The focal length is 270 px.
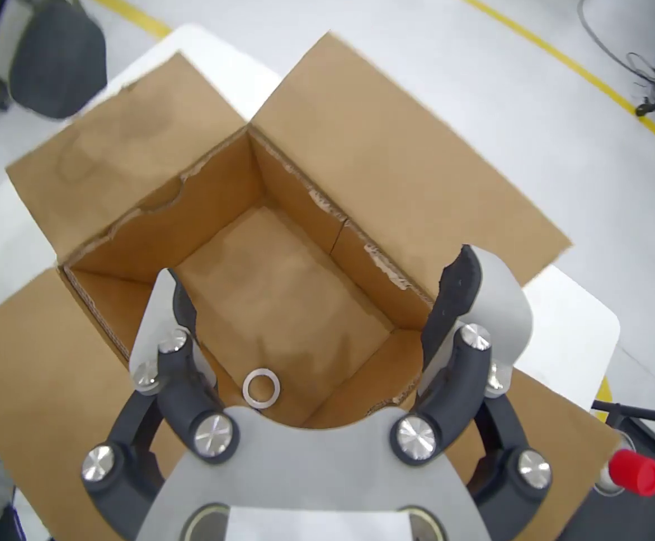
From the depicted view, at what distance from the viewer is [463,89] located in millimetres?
1345

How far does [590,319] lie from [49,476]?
705 millimetres

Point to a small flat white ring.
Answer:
(262, 388)

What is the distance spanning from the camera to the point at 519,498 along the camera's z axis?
5.9 cm

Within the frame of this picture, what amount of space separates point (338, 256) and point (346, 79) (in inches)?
8.06

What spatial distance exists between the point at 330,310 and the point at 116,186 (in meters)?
0.29

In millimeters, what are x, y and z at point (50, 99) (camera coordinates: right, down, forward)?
(-151, -92, 123)

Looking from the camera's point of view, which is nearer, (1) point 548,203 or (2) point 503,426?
(2) point 503,426

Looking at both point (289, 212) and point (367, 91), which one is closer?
point (367, 91)

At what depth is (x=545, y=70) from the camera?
1.45m

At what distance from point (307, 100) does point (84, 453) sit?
0.36m

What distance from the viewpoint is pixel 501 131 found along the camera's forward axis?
1.31 metres

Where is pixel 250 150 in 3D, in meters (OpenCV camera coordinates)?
(-0.091, -0.138, 0.295)

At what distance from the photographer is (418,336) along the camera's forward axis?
0.30m

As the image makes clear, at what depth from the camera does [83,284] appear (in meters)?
0.23

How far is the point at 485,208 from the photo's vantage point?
23.0 cm

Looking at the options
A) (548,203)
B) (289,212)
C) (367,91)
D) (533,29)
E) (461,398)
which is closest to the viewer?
(461,398)

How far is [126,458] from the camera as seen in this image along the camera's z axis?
0.07 m
